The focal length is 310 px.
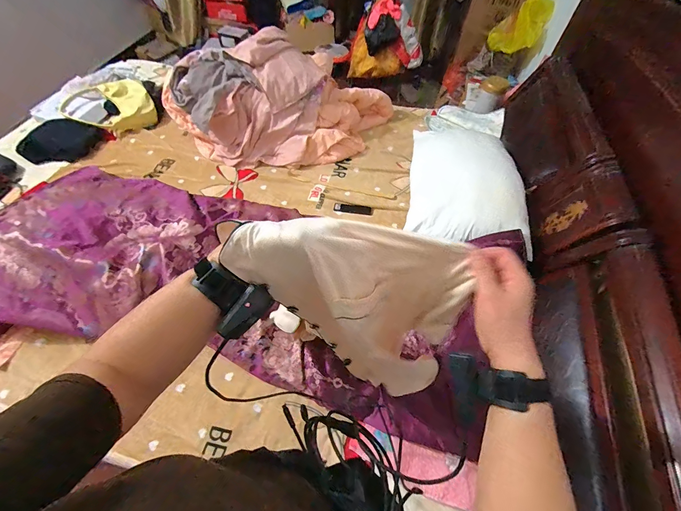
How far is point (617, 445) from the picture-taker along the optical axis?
2.038ft

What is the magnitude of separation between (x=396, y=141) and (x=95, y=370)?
54.62 inches

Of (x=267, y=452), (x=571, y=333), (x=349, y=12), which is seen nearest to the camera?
(x=267, y=452)

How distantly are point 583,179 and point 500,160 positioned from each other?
0.25m

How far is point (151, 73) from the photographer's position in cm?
175.1

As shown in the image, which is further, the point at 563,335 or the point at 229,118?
the point at 229,118

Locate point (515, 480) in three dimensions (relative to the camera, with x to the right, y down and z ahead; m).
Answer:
(0.159, 0.204, 0.285)

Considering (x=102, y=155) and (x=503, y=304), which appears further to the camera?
(x=102, y=155)

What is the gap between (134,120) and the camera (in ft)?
4.82

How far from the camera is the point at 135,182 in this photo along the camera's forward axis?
48.24 inches

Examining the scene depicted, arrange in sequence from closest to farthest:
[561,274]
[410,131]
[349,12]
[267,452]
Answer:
[267,452] → [561,274] → [410,131] → [349,12]

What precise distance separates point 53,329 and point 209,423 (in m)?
0.57

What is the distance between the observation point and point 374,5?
1.97 m

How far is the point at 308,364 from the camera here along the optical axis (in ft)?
2.85

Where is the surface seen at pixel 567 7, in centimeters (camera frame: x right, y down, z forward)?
(114.3, -125.1, 157.9)

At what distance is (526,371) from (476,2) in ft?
8.13

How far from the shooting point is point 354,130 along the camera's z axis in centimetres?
144.7

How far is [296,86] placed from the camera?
125.4 centimetres

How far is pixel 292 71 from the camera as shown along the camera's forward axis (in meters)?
1.25

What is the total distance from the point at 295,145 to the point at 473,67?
4.575 feet

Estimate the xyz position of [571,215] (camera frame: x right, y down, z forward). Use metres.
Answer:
(0.681, -0.119, 0.926)

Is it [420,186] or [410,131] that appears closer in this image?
[420,186]

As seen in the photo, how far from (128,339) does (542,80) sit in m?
1.69
